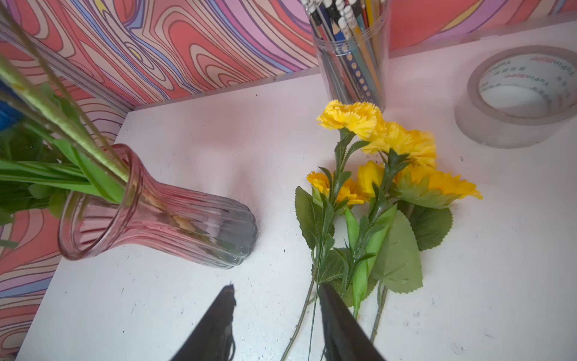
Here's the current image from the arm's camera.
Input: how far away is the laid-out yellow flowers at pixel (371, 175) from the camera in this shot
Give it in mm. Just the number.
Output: 247
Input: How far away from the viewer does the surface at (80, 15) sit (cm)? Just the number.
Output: 46.6
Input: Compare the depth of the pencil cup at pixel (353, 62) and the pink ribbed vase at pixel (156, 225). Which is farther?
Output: pencil cup
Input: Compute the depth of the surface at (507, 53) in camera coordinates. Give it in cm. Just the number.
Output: 24.1
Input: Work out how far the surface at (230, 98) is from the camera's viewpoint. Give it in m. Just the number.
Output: 0.508
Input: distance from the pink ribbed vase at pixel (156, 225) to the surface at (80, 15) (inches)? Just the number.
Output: 23.0
